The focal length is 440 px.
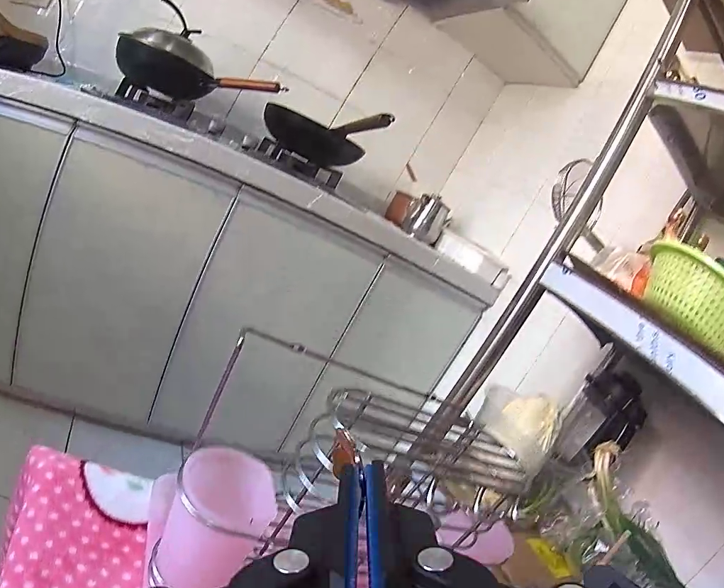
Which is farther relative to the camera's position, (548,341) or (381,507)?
(548,341)

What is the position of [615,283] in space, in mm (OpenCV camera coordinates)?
(349, -27, 533)

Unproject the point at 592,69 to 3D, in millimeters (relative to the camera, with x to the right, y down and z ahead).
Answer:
(775, -811, 1217)

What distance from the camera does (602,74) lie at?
117.5 centimetres

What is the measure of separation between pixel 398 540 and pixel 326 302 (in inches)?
39.13

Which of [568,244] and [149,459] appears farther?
[149,459]

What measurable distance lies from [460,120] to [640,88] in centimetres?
107.0

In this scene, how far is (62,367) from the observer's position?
2.861 ft

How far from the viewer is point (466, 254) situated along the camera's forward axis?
126.8 cm

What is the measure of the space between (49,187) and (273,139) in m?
0.65

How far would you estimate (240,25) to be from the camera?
1.20m

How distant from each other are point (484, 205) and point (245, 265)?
0.87m

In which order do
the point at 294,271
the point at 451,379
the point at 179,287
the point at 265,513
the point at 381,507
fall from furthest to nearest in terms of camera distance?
the point at 451,379 > the point at 294,271 > the point at 179,287 > the point at 265,513 > the point at 381,507

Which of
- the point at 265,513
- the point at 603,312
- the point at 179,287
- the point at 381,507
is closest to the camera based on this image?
the point at 381,507

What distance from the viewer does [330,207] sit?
969mm

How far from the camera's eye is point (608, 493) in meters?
0.57

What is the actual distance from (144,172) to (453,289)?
2.740 ft

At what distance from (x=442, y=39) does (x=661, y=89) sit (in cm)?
110.4

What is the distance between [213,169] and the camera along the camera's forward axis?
84.4 centimetres

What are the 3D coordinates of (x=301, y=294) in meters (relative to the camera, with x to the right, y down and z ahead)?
(-0.143, 0.000, 1.041)

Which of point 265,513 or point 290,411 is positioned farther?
point 290,411

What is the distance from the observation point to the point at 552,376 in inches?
39.15

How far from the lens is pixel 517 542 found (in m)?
0.57
